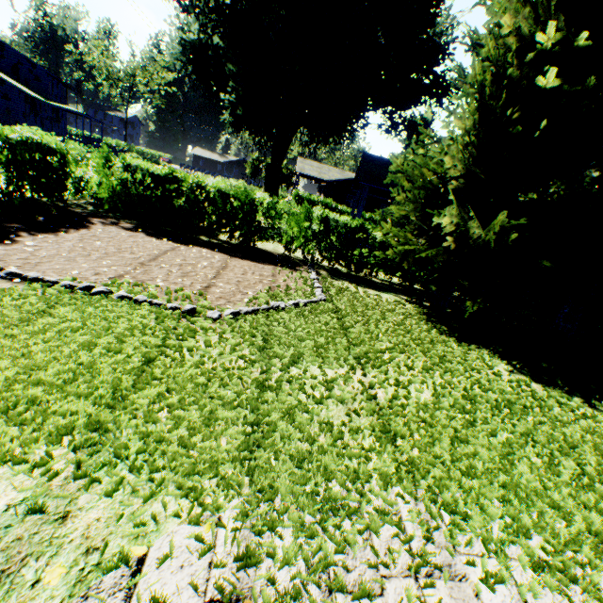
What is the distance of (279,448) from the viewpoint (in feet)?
8.67

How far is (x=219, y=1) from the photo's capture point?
57.2 ft

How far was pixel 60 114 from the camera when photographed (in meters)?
46.1

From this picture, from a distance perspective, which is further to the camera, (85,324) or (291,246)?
(291,246)

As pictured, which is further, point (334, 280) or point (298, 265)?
point (298, 265)

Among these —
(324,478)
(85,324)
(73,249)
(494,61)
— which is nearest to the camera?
(324,478)

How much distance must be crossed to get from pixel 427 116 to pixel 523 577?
59.1 m

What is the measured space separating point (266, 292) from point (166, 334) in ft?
8.86

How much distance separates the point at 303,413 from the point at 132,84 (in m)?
85.7

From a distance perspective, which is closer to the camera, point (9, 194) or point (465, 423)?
point (465, 423)

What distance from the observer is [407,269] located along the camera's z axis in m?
10.2

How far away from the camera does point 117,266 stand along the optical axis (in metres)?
5.76

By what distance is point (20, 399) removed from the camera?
8.00ft

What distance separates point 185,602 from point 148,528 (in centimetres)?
48

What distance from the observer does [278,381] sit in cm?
362

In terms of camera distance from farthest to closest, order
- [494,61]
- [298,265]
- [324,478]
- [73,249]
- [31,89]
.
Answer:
[31,89] → [298,265] → [494,61] → [73,249] → [324,478]

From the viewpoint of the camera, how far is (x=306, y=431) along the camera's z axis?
2.96m

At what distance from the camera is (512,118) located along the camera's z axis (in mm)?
6152

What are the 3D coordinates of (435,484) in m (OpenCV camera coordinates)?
(1.24, 1.69, 2.79)

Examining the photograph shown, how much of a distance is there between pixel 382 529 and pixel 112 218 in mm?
10365

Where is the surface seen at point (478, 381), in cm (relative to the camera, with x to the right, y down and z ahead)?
(291, 131, 497)

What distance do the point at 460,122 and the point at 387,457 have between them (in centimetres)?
811

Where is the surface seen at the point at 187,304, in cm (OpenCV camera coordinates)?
(-174, 5, 463)
